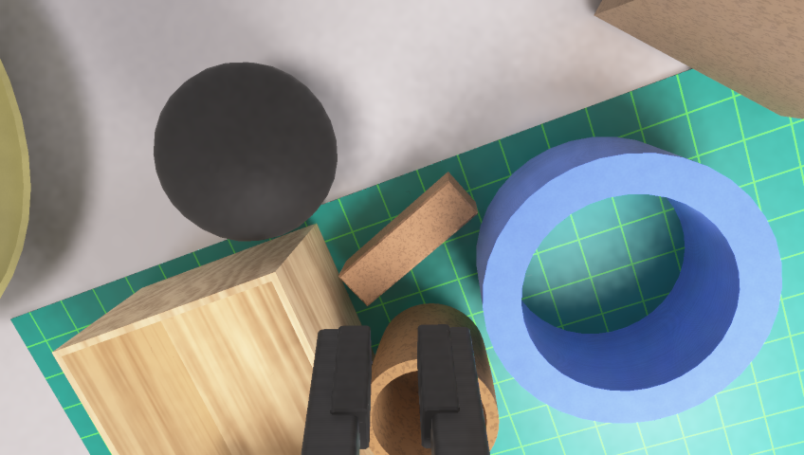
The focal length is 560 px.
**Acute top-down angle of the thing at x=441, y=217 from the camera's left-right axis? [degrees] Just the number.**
43

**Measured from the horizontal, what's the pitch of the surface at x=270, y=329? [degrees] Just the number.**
0

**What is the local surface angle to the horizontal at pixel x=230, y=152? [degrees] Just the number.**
10

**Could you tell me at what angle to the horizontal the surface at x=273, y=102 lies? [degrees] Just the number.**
50

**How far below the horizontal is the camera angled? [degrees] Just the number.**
74

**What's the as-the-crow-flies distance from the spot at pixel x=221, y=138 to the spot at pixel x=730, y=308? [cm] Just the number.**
18.8

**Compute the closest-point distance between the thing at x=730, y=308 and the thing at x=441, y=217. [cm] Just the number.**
0.6

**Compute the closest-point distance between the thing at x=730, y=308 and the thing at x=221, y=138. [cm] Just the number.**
6.4

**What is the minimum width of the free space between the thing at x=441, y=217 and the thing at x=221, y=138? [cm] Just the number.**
2.8

